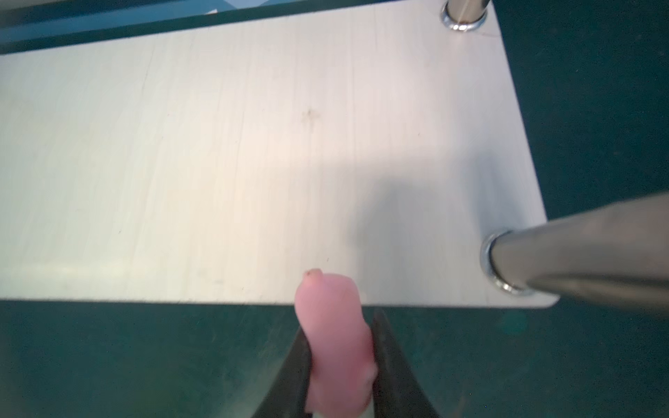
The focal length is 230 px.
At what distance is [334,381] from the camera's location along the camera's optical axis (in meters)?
0.076

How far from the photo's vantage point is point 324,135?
0.153 meters

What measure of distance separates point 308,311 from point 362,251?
0.175ft

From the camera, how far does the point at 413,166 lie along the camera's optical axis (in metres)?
0.140

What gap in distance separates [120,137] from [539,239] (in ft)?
0.853

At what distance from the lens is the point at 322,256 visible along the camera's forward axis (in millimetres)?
132

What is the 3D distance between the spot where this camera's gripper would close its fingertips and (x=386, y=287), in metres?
0.041

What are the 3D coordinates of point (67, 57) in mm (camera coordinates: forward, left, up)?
(204, 235, 111)

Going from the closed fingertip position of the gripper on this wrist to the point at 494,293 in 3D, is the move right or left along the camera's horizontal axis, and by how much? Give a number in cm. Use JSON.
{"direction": "right", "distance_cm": 8.1}

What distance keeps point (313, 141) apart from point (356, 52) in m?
0.071

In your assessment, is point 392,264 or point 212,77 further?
point 212,77

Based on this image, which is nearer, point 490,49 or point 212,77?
point 490,49

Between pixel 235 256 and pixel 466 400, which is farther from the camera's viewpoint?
pixel 466 400

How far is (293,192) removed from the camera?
0.145 meters

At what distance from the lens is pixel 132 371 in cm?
18.9

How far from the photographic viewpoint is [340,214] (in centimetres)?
13.8

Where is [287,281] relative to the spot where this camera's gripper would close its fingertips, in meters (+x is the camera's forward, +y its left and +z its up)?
(0.037, 0.026, 0.004)

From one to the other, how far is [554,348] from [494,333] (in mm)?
38

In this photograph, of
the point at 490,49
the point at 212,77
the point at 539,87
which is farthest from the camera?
the point at 539,87

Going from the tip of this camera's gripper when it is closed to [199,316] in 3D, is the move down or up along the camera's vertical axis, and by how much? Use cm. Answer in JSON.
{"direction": "down", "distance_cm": 4.6}

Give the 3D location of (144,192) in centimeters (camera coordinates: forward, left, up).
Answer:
(15.8, 12.9, 0.1)

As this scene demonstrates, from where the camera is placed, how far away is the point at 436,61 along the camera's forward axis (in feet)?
0.517

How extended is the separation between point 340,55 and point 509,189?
0.135 meters

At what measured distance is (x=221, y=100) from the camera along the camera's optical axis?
0.171 m

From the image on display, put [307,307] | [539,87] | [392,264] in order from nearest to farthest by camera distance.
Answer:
[307,307] → [392,264] → [539,87]

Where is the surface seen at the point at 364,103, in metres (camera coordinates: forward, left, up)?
(0.156, -0.019, 0.056)

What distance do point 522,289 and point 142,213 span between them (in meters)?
0.225
